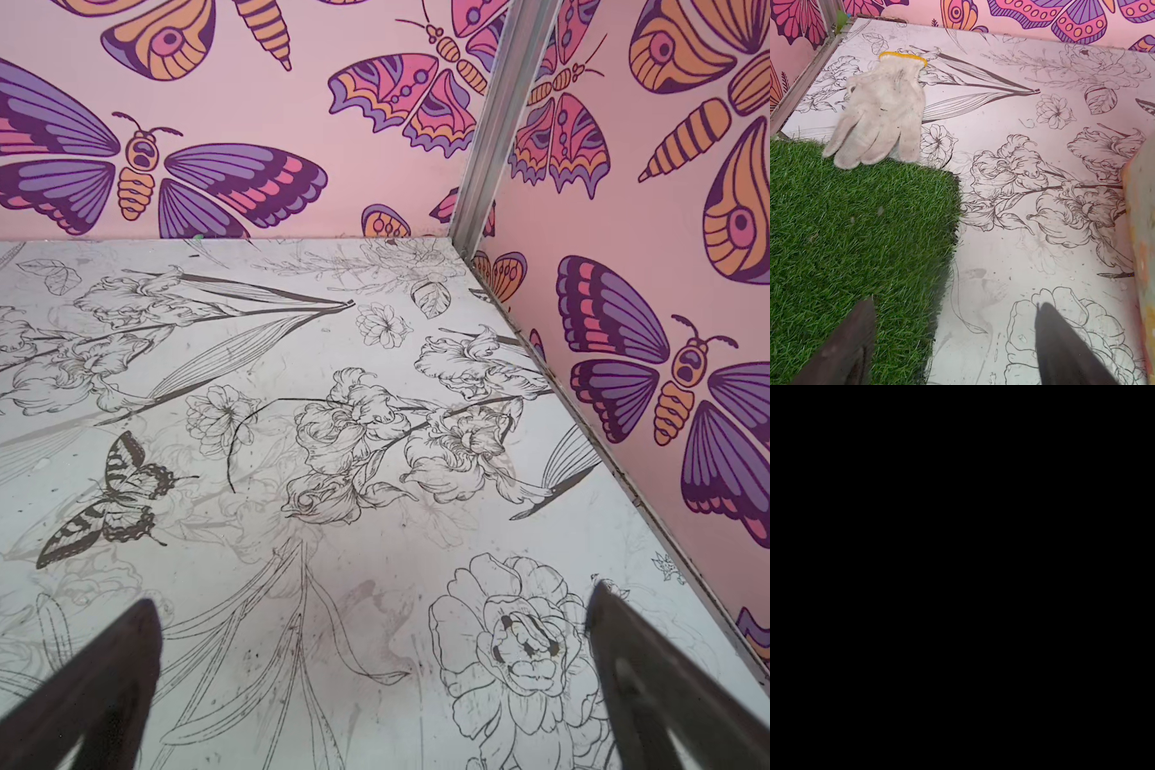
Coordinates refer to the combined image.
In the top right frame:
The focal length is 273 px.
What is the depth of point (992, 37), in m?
0.48
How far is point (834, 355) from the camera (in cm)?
6.9
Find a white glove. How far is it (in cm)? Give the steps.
Location: (879, 114)
Opposite edges: (844, 107), (923, 115)
Apparent size = sqrt((923 - 844)^2 + (115 - 107)^2) = 79 px
Physical size ≈ 10.0 cm
Depth = focal length * physical size / apparent size = 273 * 10.0 / 79 = 34.6 cm
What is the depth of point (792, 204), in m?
0.28
